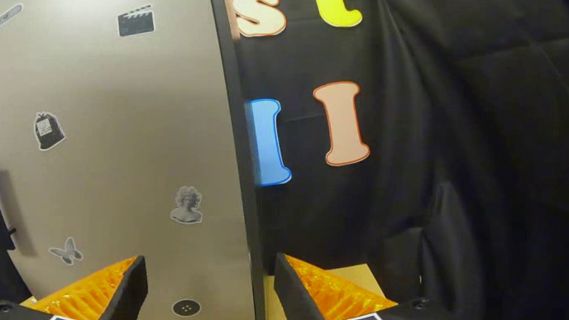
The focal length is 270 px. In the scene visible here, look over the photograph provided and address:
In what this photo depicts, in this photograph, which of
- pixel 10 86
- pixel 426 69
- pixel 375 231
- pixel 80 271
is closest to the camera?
pixel 10 86

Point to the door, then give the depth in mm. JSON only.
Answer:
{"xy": [117, 160], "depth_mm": 239}

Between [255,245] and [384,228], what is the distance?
747 mm

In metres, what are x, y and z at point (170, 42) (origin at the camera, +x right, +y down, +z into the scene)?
(-0.116, -0.147, 0.241)

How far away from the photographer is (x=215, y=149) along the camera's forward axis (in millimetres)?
277

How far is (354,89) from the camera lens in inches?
33.59

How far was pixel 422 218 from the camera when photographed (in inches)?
33.05

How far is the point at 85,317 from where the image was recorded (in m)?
0.062

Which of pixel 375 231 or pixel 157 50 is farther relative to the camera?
pixel 375 231

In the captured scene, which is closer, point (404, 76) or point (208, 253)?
point (208, 253)

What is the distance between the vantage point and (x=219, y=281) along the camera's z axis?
30.7 centimetres

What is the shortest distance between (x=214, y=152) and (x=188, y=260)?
155 millimetres

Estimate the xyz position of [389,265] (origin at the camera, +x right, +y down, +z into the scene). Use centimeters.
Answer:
(42.8, 44.3, 88.9)

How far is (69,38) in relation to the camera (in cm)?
19.7

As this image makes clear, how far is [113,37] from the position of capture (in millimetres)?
217

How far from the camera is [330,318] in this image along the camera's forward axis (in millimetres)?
88

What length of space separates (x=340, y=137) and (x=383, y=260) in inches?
21.89

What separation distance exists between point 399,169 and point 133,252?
2.808 ft
